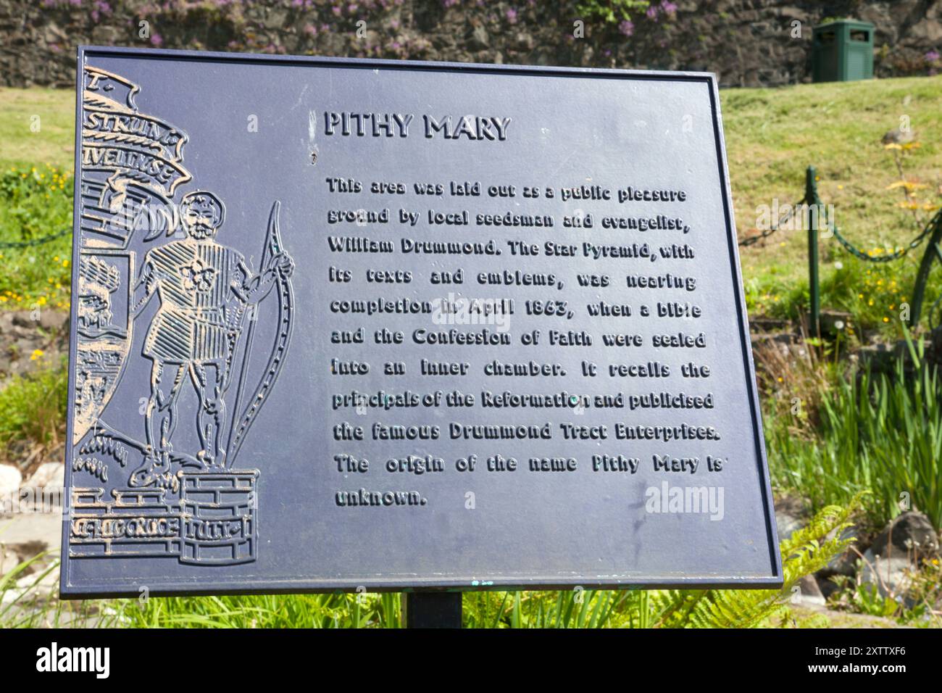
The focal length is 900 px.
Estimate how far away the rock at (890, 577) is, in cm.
412.9
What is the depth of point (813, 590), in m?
4.17
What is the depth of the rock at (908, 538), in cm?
421.5
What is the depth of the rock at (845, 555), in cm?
444.1
